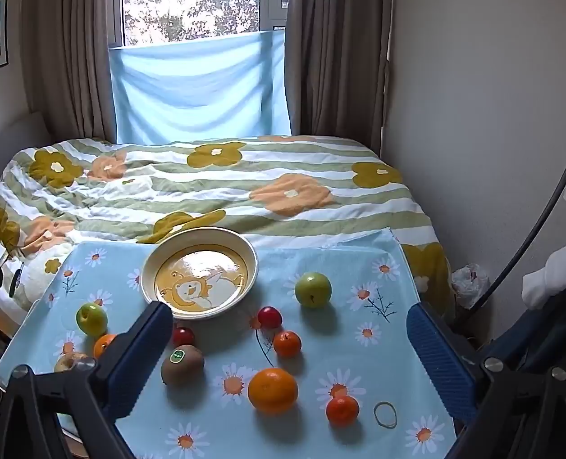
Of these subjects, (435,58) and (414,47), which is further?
(414,47)

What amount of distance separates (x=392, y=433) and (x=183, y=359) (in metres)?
0.277

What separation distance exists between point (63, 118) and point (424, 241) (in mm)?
1972

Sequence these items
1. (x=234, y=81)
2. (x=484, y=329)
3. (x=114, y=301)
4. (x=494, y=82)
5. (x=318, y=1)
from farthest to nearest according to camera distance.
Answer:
(x=234, y=81) → (x=318, y=1) → (x=484, y=329) → (x=494, y=82) → (x=114, y=301)

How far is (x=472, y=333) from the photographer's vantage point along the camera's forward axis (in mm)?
765

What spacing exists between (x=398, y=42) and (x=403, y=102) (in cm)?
34.2

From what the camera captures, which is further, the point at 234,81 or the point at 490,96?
the point at 234,81

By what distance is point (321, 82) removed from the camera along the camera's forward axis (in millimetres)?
1356

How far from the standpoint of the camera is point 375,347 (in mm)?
353

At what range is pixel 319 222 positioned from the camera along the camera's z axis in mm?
865

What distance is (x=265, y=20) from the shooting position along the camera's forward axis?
125.4cm

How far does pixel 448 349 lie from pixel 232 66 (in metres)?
1.691

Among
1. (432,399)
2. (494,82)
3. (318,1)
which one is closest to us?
(432,399)

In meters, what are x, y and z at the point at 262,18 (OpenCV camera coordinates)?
(-0.125, -1.208, 1.247)

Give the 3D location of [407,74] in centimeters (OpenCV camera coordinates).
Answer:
(60.1, -75.6, 109.6)

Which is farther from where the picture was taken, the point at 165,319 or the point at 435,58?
the point at 435,58

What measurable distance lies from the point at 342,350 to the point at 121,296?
1.225ft

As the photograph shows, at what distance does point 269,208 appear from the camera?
0.909m

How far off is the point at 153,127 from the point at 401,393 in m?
1.809

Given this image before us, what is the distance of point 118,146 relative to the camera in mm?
1317

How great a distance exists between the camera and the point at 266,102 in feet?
5.119

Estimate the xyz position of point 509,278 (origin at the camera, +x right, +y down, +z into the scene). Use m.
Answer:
(0.681, 0.149, 0.617)

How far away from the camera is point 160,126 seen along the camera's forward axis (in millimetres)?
1546
